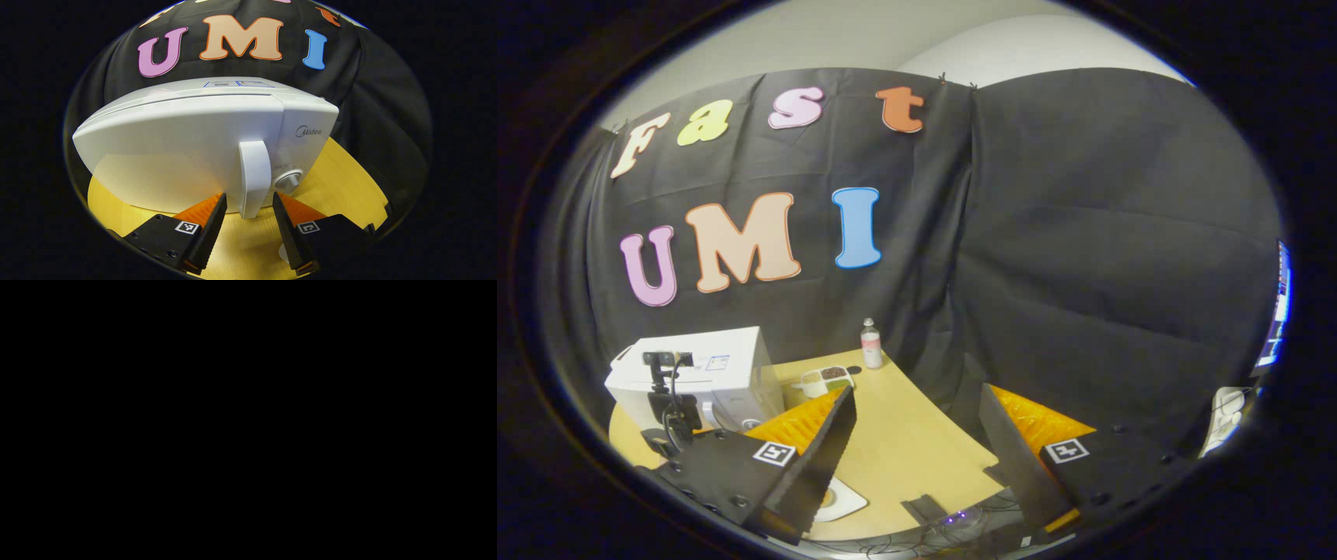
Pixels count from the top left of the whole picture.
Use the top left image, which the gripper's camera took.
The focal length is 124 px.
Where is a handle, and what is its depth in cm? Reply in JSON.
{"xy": [255, 176], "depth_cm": 8.7}
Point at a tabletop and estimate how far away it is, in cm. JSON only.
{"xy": [341, 175], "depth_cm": 30.3}
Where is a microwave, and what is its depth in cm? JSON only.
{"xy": [186, 151], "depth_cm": 9.2}
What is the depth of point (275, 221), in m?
0.200
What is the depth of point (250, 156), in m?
0.090
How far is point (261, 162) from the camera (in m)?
0.090
